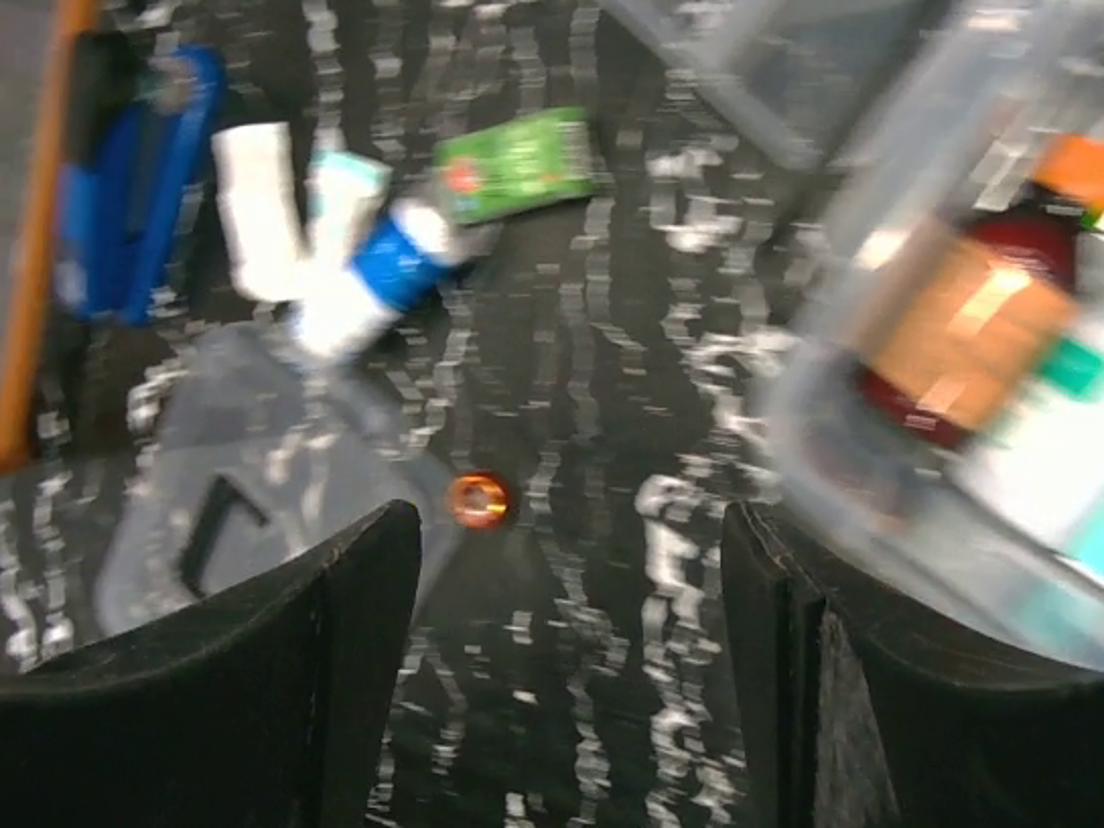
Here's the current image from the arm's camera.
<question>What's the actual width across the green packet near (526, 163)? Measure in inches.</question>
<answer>1.4 in.</answer>
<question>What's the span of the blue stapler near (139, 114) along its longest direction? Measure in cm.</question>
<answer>14.1 cm.</answer>
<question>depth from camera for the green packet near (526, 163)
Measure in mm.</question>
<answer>319 mm.</answer>
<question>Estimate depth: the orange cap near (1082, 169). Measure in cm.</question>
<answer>23.2 cm.</answer>
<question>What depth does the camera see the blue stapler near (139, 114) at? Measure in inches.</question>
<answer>15.2 in.</answer>
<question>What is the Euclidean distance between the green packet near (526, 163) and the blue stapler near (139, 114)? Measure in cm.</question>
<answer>21.3 cm.</answer>
